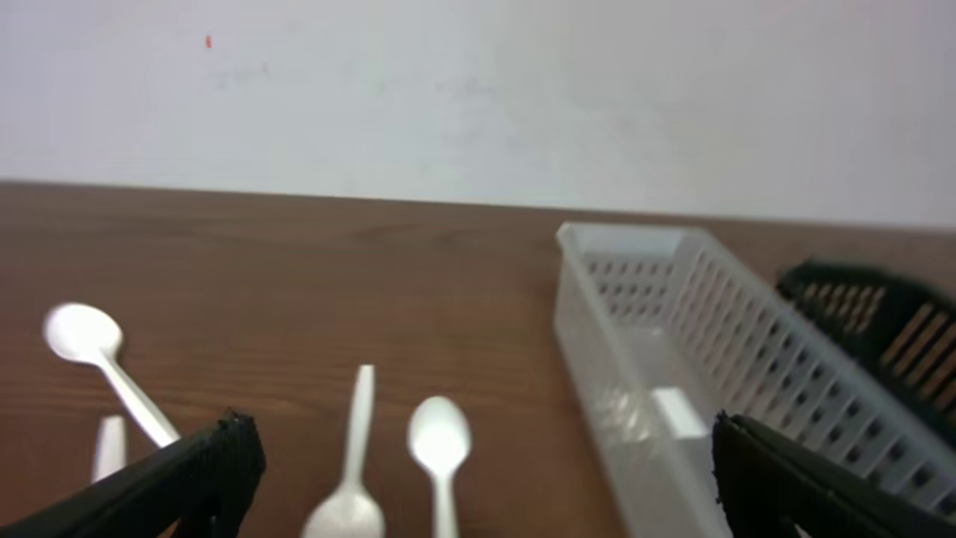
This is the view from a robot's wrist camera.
How far is the white container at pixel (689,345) displaced sideways from the gripper fingers? I need it in metres. A rough figure will do. With respect to the gripper tips, the lateral displacement of the white container is 0.17 m right.
Compute the distance from the fingertips to the white plastic spoon at pixel (439,435). I need it in metres. A rough figure will do. Measured from the fingertips, the white plastic spoon at pixel (439,435) is 0.22 m away.
From the fingertips, how far forward (along the gripper axis) is the white container? I need it in metres. A rough figure will do. The axial distance from the jaws to the white container is 0.27 m.
